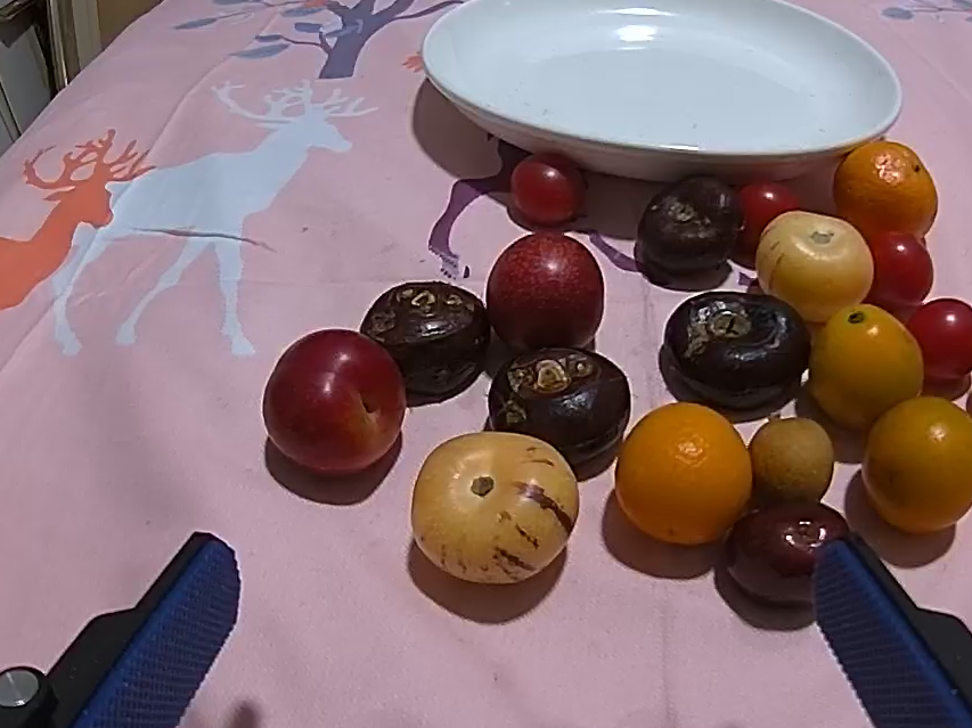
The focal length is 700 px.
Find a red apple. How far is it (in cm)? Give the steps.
Position in the image: (334, 405)
Edge pixels: (333, 329), (333, 474)
Span in the image = 474 - 329 = 145 px
Physical span ≈ 4.0 cm
Depth = focal length · physical span / span in the image = 700 · 4.0 / 145 = 19.3 cm
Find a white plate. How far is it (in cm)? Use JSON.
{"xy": [637, 76], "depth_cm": 37.2}
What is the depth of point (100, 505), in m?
0.187
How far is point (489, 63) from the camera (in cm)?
37.4
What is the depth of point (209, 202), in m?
0.303
